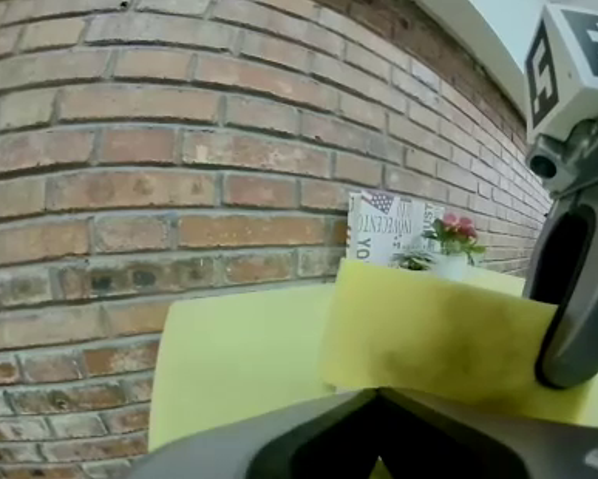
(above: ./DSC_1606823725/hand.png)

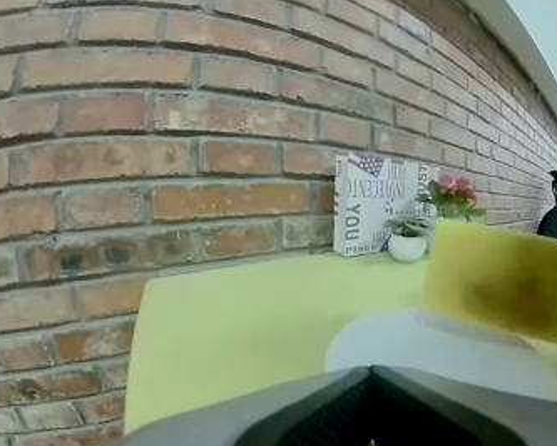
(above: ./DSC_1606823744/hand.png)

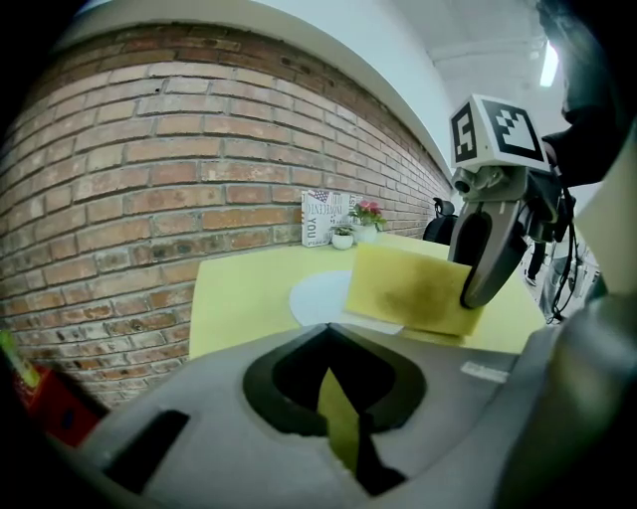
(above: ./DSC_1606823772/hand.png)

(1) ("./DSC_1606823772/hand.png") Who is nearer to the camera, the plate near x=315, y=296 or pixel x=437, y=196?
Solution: The plate near x=315, y=296
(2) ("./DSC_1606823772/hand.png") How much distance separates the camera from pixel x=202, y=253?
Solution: 313mm
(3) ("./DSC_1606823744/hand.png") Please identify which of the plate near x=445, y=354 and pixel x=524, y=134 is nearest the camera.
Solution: The plate near x=445, y=354
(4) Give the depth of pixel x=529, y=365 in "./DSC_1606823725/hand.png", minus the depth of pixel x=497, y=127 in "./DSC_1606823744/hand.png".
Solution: -571mm
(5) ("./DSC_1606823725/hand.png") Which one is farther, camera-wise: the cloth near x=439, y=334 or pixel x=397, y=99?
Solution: Pixel x=397, y=99
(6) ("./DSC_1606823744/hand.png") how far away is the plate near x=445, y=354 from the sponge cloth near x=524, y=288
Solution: 75mm
